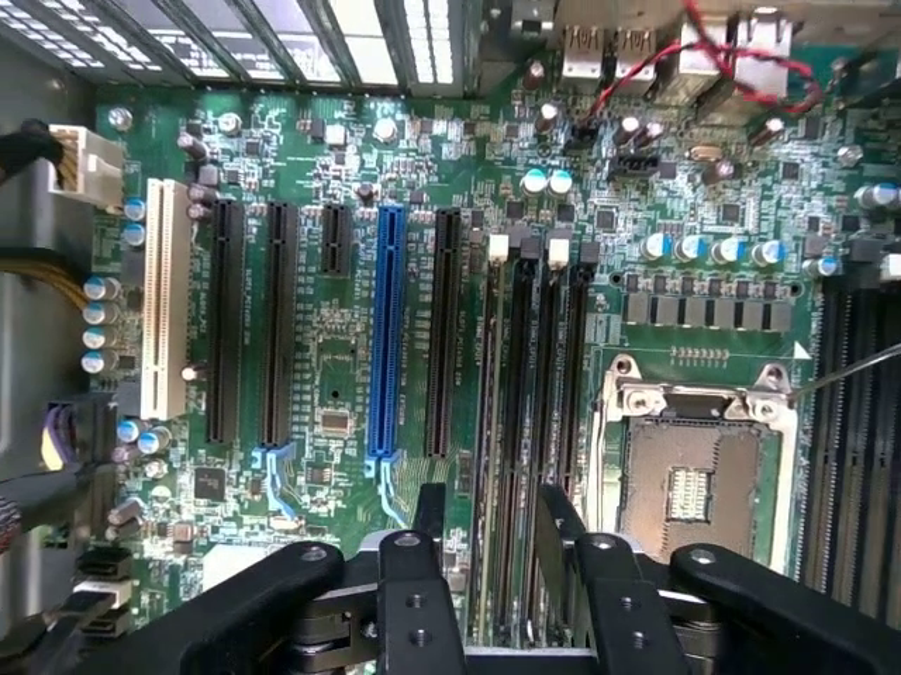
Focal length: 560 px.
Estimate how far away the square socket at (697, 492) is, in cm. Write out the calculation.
Real span ≈ 4.8 cm
Edge pixels: (624, 486), (752, 497)
Span in pixels = √((752 − 624)² + (497 − 486)²) = 128 px
Distance from the camera = focal length × real span ÷ span in pixels = 560 × 4.8 ÷ 128 = 21.0 cm
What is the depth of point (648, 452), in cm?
20.6
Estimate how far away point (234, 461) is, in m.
0.21
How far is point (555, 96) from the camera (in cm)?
20.3
